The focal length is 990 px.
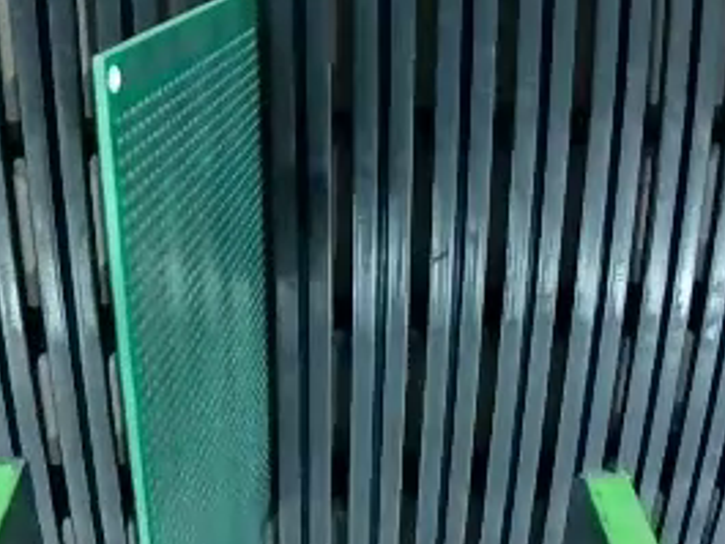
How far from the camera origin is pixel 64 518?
218mm

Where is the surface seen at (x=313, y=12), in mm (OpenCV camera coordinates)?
(-9, -48, 177)

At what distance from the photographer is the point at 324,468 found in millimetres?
215

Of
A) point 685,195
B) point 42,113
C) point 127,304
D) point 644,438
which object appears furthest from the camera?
point 644,438

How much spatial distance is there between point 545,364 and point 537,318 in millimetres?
11

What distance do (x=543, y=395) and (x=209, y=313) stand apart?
3.37 inches

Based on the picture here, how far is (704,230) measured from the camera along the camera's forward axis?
20.4cm

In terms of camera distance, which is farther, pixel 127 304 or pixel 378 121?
pixel 378 121

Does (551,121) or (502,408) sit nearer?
(551,121)

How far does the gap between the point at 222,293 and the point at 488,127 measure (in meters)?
0.062

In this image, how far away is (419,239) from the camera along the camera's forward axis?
7.93 inches

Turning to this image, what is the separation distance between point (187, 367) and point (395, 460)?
7.9cm

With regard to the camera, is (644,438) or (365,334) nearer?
(365,334)

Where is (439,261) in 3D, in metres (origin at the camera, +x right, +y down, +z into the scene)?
(0.016, -0.002, 0.199)

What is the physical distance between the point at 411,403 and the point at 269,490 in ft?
0.125

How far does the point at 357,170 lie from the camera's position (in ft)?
0.623

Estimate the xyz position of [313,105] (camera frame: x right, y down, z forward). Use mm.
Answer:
(-9, -31, 184)

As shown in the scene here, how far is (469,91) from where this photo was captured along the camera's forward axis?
188 millimetres

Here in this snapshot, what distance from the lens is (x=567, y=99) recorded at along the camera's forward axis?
188mm

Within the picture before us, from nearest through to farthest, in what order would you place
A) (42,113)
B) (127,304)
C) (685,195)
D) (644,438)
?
1. (127,304)
2. (42,113)
3. (685,195)
4. (644,438)

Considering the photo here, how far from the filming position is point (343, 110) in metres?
0.189

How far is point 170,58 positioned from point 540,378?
4.62 inches

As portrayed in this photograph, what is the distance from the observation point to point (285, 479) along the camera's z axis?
0.707 feet
